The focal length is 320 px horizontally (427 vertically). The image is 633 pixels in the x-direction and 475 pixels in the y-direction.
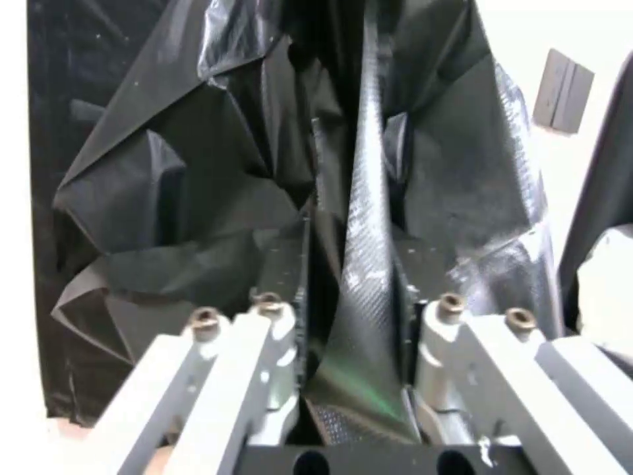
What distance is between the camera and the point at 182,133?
0.181 m

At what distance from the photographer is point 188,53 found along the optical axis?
172 millimetres

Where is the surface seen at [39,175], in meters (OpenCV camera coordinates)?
(-0.169, -0.030, 0.195)

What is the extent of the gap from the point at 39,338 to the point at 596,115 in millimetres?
852

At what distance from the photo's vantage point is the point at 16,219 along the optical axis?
21.2 cm

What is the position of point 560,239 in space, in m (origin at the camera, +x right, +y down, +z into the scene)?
(0.532, -0.003, 0.694)

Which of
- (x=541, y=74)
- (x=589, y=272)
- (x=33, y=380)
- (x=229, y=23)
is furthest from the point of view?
(x=589, y=272)

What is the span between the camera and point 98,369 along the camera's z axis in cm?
23.3

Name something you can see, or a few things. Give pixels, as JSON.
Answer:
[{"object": "strand", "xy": [359, 264]}]

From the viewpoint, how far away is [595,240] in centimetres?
69.3

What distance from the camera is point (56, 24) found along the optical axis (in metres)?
0.178

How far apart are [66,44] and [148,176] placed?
7.6cm

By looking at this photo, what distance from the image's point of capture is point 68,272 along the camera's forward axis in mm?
204

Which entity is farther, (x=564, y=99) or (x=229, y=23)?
(x=564, y=99)

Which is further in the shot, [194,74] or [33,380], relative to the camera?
[33,380]

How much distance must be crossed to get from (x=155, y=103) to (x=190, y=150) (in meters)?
0.025

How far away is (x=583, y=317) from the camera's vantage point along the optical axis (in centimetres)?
71.3
